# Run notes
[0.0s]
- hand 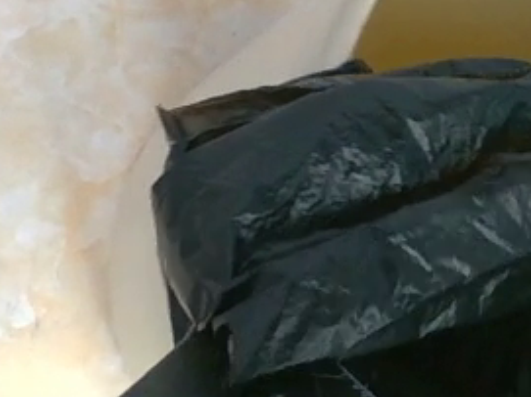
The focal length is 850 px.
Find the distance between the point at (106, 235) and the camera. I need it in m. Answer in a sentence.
The camera sees the point at (106, 235) at a depth of 0.391 m.
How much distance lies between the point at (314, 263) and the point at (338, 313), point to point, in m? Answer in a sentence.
The real-world distance between the point at (314, 263) and the point at (338, 313) is approximately 0.008 m.
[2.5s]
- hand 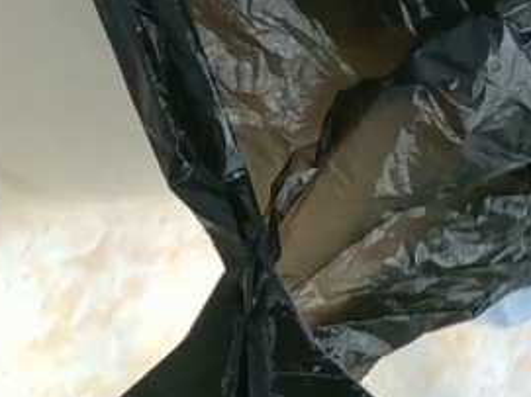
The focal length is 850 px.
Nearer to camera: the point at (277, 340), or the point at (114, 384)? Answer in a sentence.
The nearer to the camera, of the point at (277, 340) and the point at (114, 384), is the point at (277, 340).
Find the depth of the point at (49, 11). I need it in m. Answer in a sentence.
In camera coordinates, the point at (49, 11) has a depth of 0.390 m.
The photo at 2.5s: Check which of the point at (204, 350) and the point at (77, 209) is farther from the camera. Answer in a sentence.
For the point at (204, 350) versus the point at (77, 209), the deeper object is the point at (77, 209).
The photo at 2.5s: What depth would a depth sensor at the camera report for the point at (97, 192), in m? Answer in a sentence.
The distance from the camera to the point at (97, 192) is 0.397 m.
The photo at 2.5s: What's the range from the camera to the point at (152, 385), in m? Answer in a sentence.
The camera sees the point at (152, 385) at a depth of 0.095 m.
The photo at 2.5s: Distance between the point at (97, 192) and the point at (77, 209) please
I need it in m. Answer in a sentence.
The distance separating the point at (97, 192) and the point at (77, 209) is roughly 0.013 m.
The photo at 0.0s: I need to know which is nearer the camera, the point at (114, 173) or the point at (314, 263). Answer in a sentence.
Depth-wise, of the point at (114, 173) and the point at (314, 263), the nearer is the point at (314, 263).
